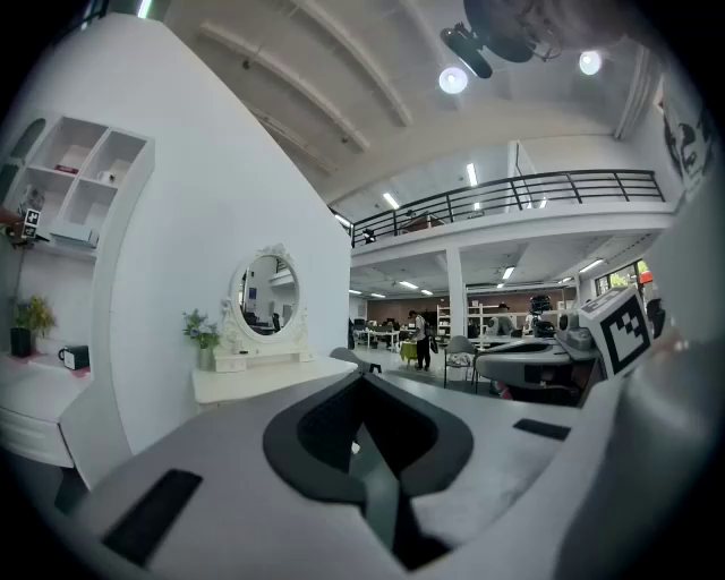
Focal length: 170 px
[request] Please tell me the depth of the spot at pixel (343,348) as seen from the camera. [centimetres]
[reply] 169.0 centimetres
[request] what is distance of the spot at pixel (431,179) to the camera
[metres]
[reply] 4.055 metres
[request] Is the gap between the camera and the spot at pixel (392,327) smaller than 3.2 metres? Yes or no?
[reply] no
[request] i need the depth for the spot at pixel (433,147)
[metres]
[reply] 3.044 metres
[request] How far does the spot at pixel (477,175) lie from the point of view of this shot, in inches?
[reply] 141.1 inches
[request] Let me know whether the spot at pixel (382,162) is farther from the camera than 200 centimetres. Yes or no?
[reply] yes
